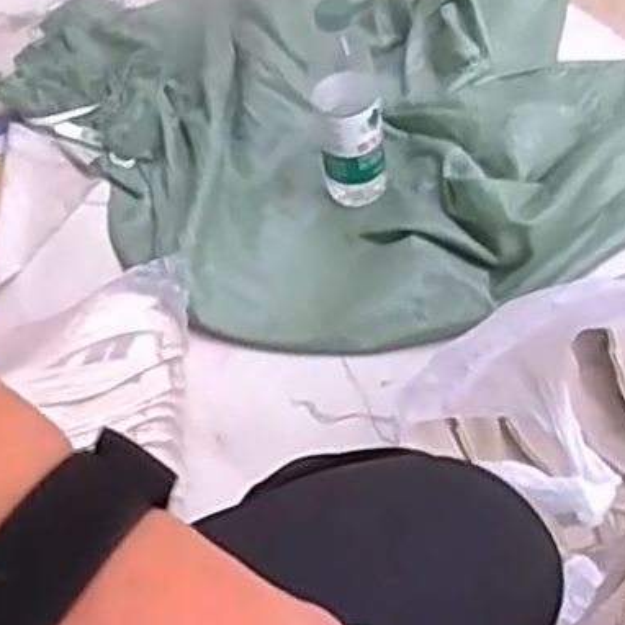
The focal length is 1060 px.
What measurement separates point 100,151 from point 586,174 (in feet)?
1.70

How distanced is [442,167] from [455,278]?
0.429 feet

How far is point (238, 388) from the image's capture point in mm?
971

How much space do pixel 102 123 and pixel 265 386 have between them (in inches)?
15.58

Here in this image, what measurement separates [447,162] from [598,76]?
22.8 centimetres

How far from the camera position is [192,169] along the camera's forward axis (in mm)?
1076

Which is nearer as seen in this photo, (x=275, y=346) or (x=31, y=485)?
(x=31, y=485)

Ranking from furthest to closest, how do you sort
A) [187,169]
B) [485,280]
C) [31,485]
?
[187,169] → [485,280] → [31,485]

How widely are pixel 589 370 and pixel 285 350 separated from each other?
31.4 centimetres

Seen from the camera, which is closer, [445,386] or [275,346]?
[445,386]

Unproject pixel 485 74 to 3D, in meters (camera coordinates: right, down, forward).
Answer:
(0.178, -0.246, 1.101)

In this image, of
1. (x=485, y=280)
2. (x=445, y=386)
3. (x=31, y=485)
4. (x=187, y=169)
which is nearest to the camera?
(x=31, y=485)

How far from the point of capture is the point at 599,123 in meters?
1.07

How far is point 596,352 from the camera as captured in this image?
0.74 meters

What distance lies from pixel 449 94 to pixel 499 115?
2.82 inches

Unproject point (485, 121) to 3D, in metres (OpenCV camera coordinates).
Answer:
(0.166, -0.184, 1.030)

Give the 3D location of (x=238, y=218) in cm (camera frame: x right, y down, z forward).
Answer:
(-7.6, -9.5, 106.7)

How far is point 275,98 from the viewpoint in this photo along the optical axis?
1135 mm

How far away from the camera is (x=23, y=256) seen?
113.2 centimetres

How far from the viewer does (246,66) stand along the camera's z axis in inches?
45.01

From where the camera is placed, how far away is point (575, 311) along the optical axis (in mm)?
614

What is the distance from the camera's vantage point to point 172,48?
3.888 ft
